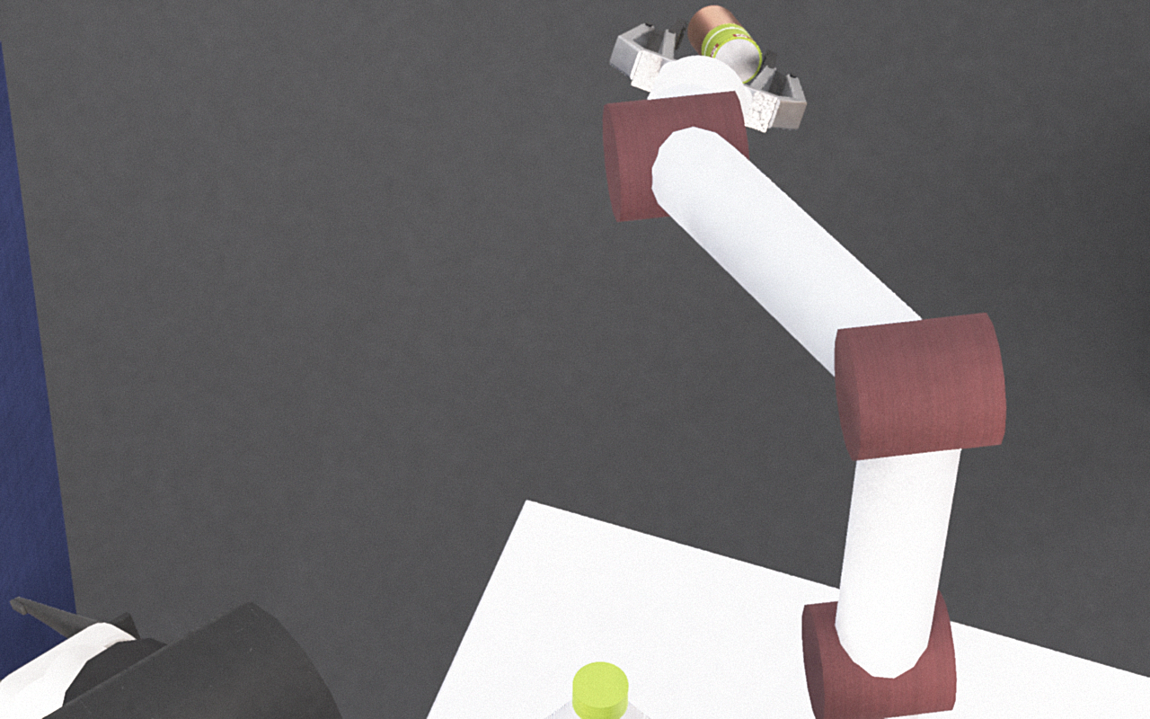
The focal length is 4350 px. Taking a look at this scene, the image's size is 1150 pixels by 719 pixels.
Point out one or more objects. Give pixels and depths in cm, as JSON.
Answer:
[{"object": "battery", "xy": [724, 41], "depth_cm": 275.6}]

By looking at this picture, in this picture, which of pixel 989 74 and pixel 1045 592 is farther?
pixel 989 74

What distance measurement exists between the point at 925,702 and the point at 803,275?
0.899 feet

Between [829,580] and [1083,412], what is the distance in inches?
11.63

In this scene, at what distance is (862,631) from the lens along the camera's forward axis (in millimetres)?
2386

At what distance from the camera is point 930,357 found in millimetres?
2202

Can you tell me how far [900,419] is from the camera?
86.60 inches

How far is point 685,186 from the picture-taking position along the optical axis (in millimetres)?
2444

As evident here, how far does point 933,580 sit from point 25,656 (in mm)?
854

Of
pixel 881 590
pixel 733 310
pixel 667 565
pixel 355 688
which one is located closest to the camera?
pixel 881 590

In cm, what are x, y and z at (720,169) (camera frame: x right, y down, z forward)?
(8.1, -10.6, 243.3)

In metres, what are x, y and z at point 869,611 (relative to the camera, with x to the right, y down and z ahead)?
(0.160, 0.137, 2.367)

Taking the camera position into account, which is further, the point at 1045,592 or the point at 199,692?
the point at 1045,592

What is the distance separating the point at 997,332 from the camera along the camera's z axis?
387.1cm

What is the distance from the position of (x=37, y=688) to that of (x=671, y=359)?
1677 millimetres

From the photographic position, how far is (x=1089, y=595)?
3.69m

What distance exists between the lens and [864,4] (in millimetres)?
4128

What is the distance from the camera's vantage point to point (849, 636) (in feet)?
7.88
